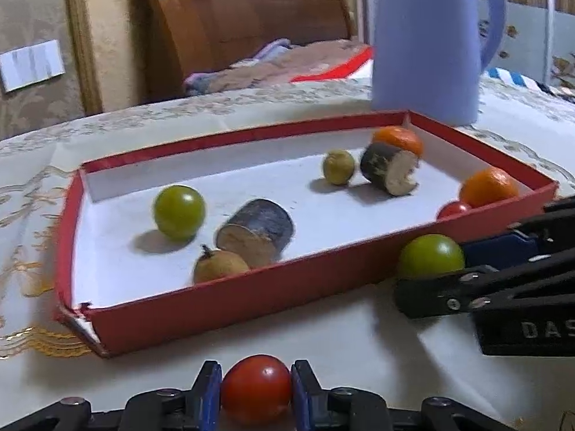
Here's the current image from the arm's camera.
Operator: If this photo were printed across a two-page spread, which page would the red-edged tray at <119, 254> be on, right or left?
a: right
b: left
Robot: b: left
Operator: A robot ignoring depth compares the image sizes of the red fruit at <257, 385> and the green fruit at <180, 205>. Would it underestimate or overestimate the true size of the green fruit at <180, 205> relative to the red fruit at <257, 385>?
a: overestimate
b: underestimate
Robot: b: underestimate
Operator: Is the green fruit at <180, 205> neither right of the centre nor in the exact middle of the photo?
a: no
b: yes
Robot: b: yes
Operator: With 12 o'clock as straight ahead, which is closer to the direction of the red-edged tray at <119, 254> for a viewer at the camera looking where it looks: 9 o'clock or 3 o'clock?
a: 9 o'clock
b: 3 o'clock
Robot: a: 9 o'clock
